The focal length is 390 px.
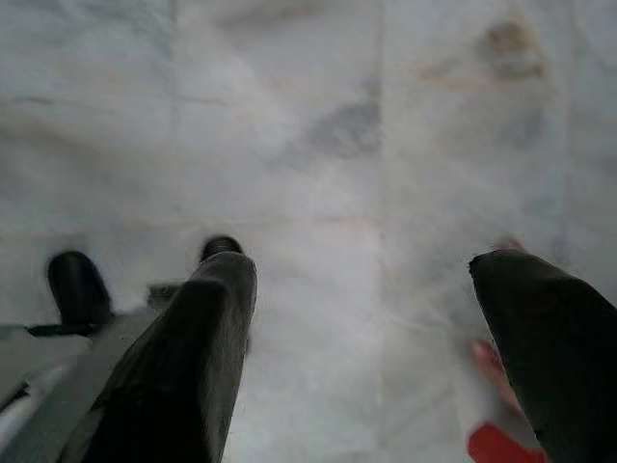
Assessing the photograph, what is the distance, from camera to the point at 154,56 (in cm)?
57.0

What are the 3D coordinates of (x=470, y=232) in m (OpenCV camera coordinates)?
(0.270, 0.009, 0.638)

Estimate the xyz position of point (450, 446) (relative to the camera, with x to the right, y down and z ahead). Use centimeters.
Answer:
(24.0, 36.8, 64.5)

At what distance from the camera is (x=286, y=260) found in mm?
609

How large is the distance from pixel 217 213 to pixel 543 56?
59.6 centimetres

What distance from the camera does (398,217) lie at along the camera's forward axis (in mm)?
620

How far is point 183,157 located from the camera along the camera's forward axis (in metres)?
0.584

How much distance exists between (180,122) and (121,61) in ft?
0.402

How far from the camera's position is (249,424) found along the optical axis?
61.9 centimetres

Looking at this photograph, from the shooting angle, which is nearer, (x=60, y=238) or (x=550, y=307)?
(x=550, y=307)

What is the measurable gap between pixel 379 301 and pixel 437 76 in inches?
14.56

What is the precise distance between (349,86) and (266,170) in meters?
0.183

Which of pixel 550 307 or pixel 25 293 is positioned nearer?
pixel 550 307

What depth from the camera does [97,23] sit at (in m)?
0.562

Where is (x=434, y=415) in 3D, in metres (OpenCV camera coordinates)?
(0.211, 0.314, 0.641)

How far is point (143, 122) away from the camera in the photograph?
0.575m

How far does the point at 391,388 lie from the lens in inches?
24.98

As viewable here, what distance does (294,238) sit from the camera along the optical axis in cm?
60.8

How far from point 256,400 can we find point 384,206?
37.2 cm

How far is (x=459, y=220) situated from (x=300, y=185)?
10.54 inches
